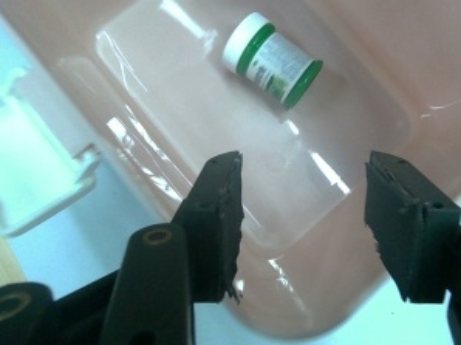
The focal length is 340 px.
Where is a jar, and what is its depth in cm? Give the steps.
Pixel: (271, 61)
Edge pixels: (232, 32), (307, 89)
Size in the image = √((307 − 232)² + (89 − 32)²) = 94 px
Real size ≈ 5.9 cm
Depth = focal length × real size ÷ size in the image = 340 × 5.9 ÷ 94 = 21.3 cm
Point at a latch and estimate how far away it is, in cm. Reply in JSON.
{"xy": [11, 166], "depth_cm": 22.8}
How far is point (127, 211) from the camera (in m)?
0.229
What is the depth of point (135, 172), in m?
0.232
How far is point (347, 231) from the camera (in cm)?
23.0
